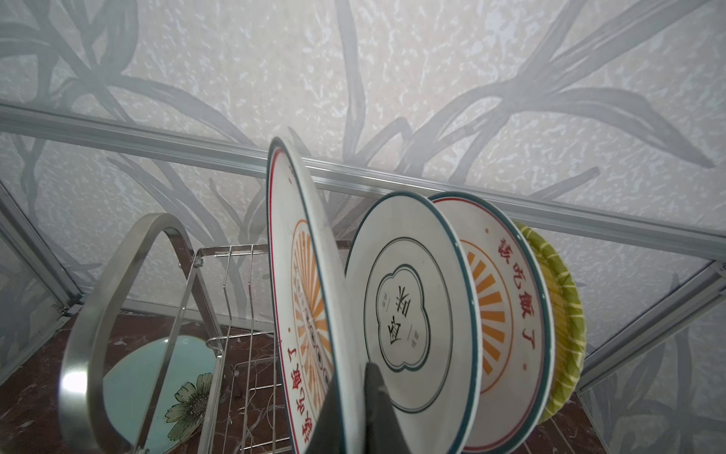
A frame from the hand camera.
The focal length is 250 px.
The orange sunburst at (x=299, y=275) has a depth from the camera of 0.170 metres.
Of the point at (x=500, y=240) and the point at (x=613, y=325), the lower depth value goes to the point at (x=500, y=240).
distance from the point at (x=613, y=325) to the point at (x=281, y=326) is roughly 0.681 metres
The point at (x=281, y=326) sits 0.202 metres from the camera.
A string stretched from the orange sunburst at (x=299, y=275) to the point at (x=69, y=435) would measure 0.134 metres.
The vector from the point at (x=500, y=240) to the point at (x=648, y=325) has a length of 0.563 metres.
